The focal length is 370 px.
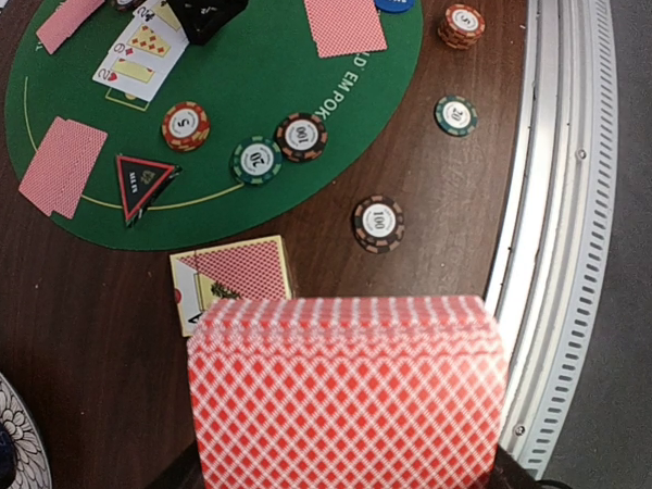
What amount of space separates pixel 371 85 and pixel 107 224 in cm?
26.6

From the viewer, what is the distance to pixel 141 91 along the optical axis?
0.300 m

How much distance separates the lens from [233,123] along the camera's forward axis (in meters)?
0.297

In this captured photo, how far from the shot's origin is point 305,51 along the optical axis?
0.996 ft

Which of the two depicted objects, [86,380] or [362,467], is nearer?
[362,467]

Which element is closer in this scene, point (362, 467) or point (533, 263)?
point (362, 467)

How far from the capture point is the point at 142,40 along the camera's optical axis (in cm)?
30.4

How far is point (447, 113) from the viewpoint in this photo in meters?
0.299

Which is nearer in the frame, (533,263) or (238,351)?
(238,351)

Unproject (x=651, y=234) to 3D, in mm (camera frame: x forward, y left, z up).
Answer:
(291, -357, 15)

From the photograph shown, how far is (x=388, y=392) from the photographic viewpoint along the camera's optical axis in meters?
0.063

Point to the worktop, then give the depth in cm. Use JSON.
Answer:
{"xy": [442, 253], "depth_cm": 29.3}

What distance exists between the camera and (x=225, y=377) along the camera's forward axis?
0.210ft

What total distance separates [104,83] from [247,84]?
0.155 meters

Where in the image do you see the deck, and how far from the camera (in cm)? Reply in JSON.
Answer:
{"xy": [345, 404], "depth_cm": 6.3}

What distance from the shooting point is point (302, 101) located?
29.9 centimetres

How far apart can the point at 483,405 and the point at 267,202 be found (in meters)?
0.252

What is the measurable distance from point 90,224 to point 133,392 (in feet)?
0.516

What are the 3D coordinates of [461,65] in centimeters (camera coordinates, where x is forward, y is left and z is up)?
(30.6, -12.8, 17.3)
